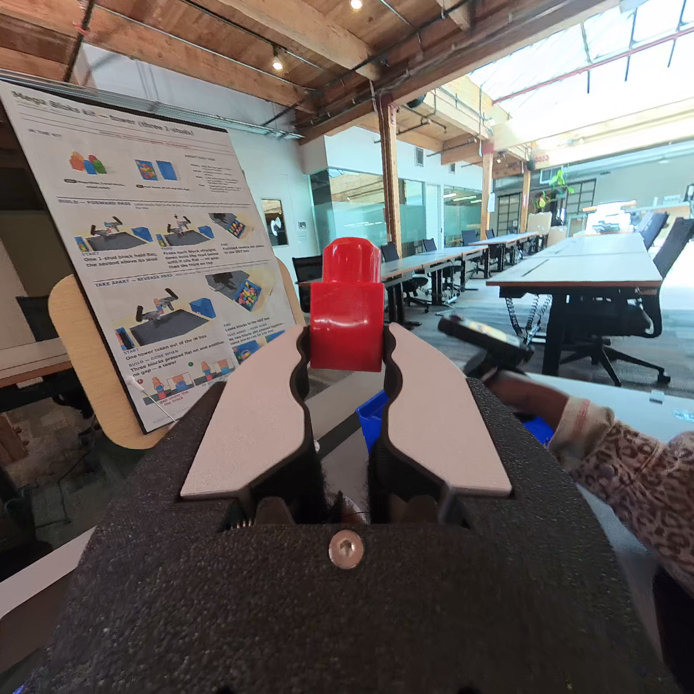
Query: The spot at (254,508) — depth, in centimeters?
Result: ~6.4 centimeters.
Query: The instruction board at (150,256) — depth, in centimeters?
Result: ~40.1 centimeters.
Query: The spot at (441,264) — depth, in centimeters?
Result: ~377.6 centimeters.
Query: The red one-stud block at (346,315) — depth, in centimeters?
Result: ~12.3 centimeters.
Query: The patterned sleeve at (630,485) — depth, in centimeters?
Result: ~29.9 centimeters.
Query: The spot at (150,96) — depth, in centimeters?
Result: ~360.2 centimeters.
